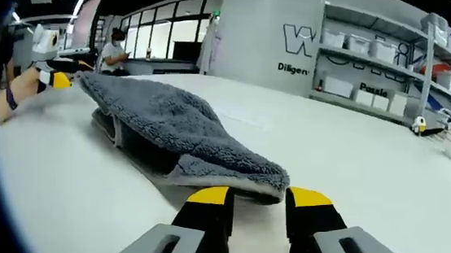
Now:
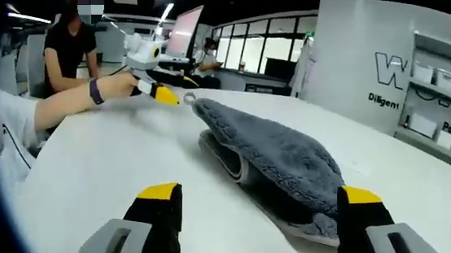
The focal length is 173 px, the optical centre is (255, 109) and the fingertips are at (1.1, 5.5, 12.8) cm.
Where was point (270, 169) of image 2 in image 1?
[132, 119]
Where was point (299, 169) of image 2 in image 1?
[163, 116]
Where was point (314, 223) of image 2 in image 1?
[178, 164]
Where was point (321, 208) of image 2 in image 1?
[185, 149]
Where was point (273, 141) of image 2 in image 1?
[142, 96]
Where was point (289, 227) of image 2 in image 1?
[162, 179]
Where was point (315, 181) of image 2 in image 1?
[179, 124]
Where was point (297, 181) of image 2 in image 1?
[158, 126]
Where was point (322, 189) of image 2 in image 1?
[189, 132]
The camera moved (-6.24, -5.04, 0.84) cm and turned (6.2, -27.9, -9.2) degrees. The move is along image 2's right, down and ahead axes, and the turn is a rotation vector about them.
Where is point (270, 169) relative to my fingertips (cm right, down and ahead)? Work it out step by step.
In image 1: (132, 119)
Lens distortion: too large to triangulate
Estimated depth ≈ 18.4 cm
Right of the camera ≈ 1.7 cm
Down from the camera ≈ 6.7 cm
From the fingertips = (right, down, depth) − fingertips = (1.7, 6.7, 18.4) − (1.1, 5.5, 12.8) = (0.6, 1.2, 5.6) cm
Between the fingers? no
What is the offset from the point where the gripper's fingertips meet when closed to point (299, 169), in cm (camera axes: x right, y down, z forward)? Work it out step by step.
In image 1: (163, 116)
Lens distortion: too large to triangulate
Estimated depth ≈ 18.9 cm
Right of the camera ≈ 5.1 cm
Down from the camera ≈ 7.0 cm
From the fingertips = (right, down, depth) − fingertips = (5.1, 7.0, 18.9) − (1.1, 5.5, 12.8) = (4.0, 1.5, 6.1) cm
Between the fingers? no
